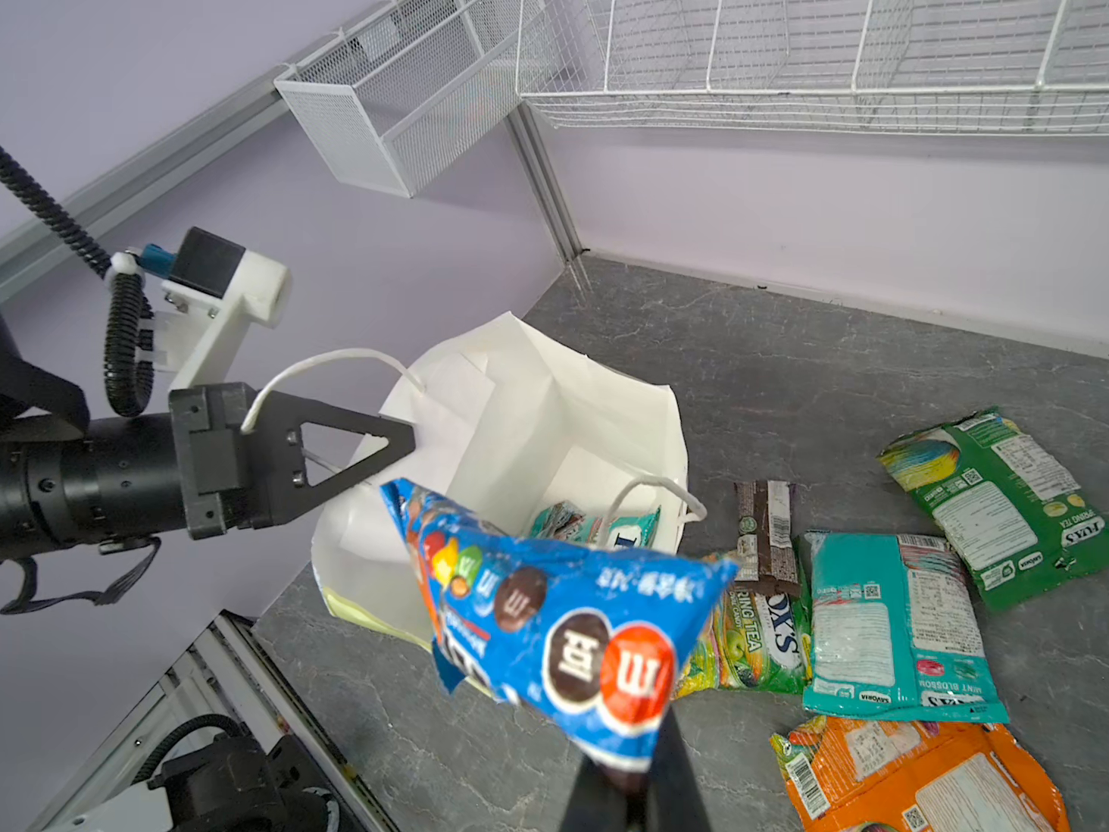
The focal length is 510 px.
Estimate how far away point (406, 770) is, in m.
0.481
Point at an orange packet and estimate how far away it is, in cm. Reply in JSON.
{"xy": [928, 806], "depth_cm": 34.1}
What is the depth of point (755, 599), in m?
0.459
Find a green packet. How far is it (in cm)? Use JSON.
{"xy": [998, 494], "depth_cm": 44.0}
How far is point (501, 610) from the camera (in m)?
0.084
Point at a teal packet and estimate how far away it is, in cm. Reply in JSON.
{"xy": [898, 636], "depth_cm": 39.7}
